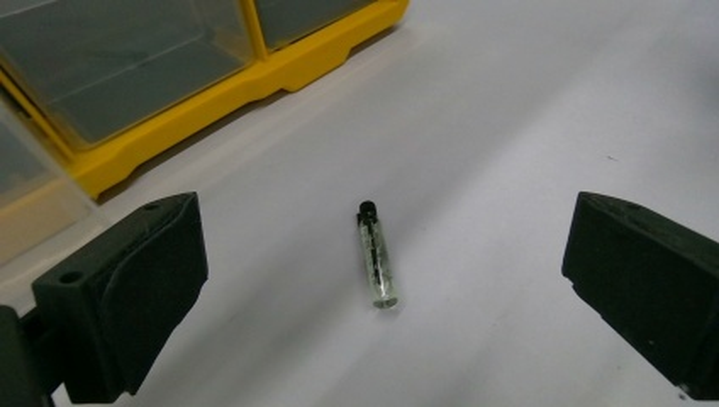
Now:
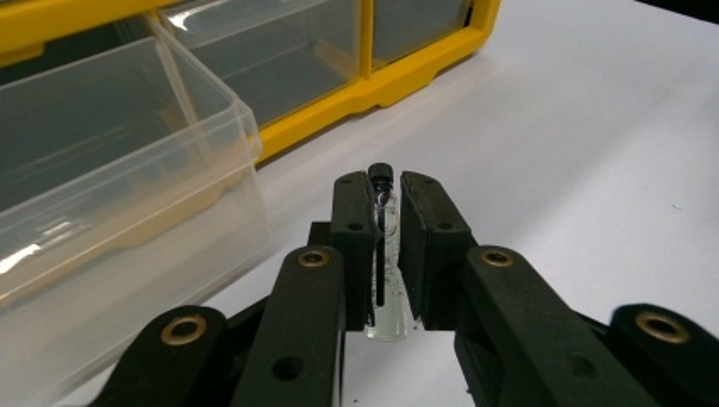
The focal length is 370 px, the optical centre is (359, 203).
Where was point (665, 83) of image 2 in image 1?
[600, 34]
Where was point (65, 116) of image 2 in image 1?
out of view
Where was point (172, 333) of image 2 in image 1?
on the gripper
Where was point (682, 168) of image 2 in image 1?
[619, 117]
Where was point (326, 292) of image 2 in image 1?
on the gripper
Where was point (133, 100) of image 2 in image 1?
out of view
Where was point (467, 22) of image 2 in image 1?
out of view
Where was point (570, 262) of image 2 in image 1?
[490, 232]
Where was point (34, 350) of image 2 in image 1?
out of view
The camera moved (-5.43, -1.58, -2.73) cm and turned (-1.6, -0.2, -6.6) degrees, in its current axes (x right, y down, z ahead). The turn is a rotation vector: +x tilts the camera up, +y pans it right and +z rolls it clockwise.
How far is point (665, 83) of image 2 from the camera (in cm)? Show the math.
Same point in image 1: (600, 34)
Lens distortion: small
Corrected for the turn = (600, 34) rotated by (1.6, 0.2, 6.6) degrees = (624, 50)
Disparity in x = 624 − 665 = -41 px
Pixels from centre = 624 − 359 = 265 px
Depth = (focal length × move right − pixels from centre × move ahead) ÷ disparity = (370 × (-5.43) − 265 × (-2.73)) ÷ (-41) = (-2009.1 − (-723.45)) ÷ (-41) = -1285.65 ÷ (-41) = 31.4 cm
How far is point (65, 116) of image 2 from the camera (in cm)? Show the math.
Same point in image 1: out of view, so can't triangulate
Depth by eye ≈ 14.3 cm
